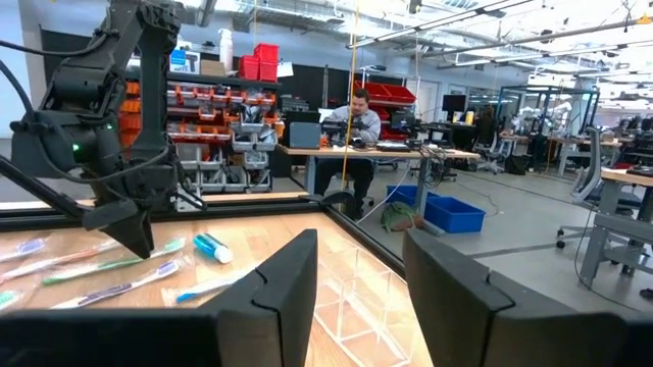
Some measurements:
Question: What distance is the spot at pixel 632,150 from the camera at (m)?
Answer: 2.26 meters.

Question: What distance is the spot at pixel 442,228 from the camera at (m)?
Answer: 3.06 meters.

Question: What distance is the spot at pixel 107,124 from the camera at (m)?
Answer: 0.44 meters.

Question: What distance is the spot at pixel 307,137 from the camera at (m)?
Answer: 2.38 meters.

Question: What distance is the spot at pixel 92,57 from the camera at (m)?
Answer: 0.45 meters.

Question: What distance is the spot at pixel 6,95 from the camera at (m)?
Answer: 3.85 meters.

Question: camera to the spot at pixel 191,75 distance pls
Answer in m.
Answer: 2.11 meters.

